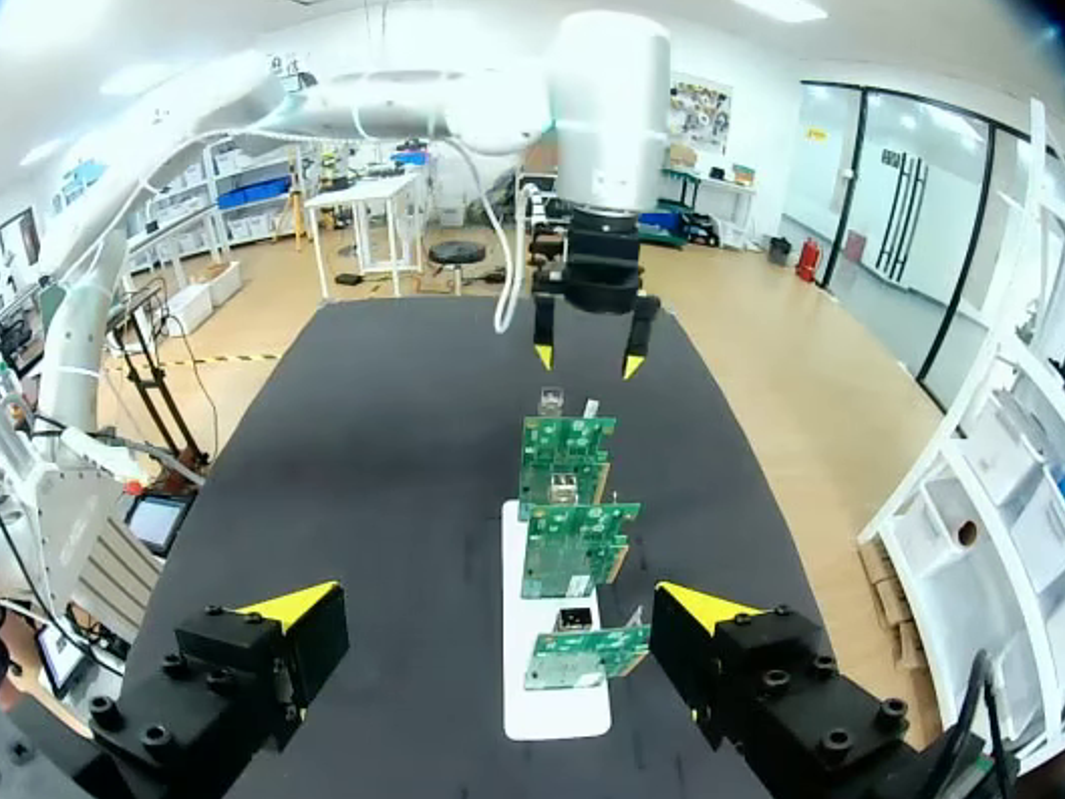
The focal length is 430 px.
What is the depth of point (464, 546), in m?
0.385
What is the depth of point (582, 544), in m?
0.268
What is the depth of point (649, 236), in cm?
346.6
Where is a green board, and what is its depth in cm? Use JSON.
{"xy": [574, 554], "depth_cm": 27.7}
